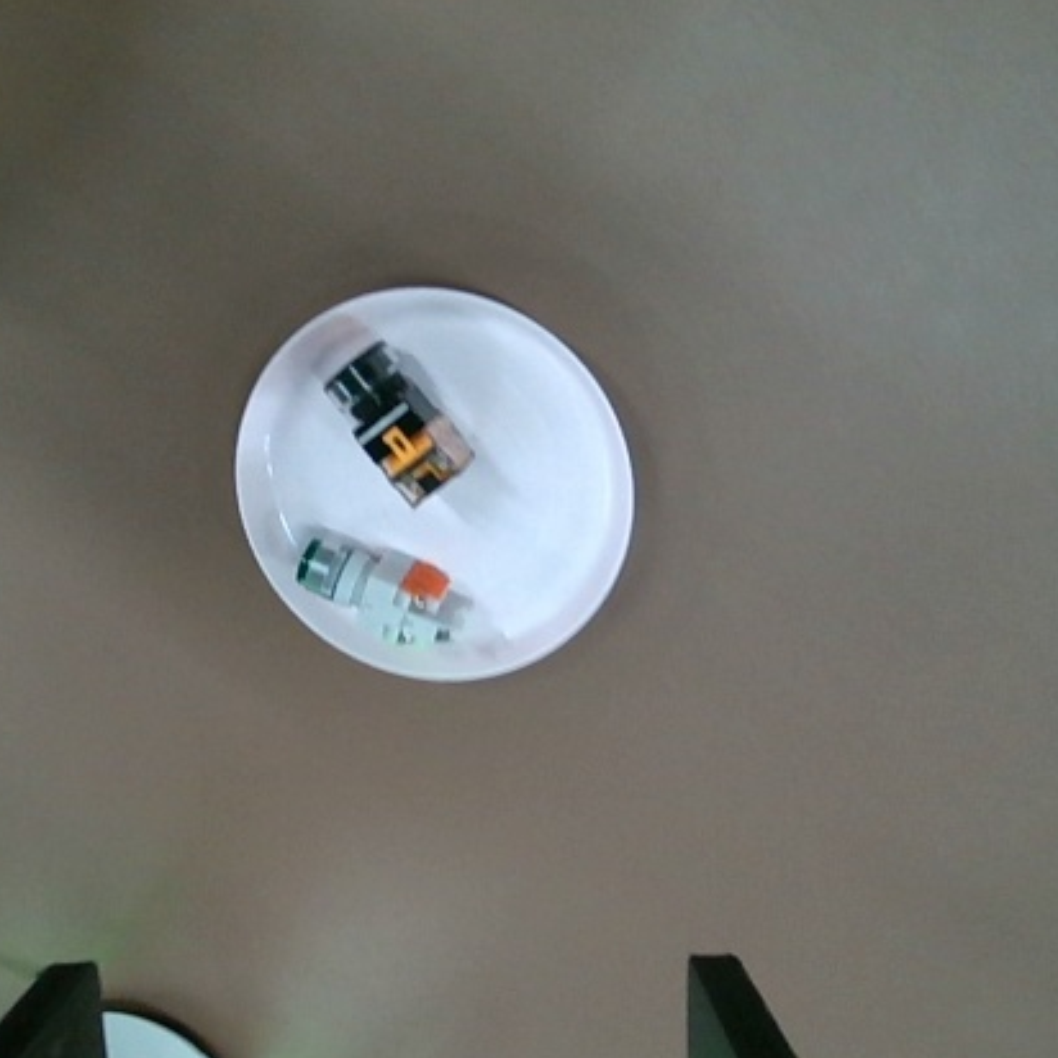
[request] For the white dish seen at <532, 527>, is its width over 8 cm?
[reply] yes
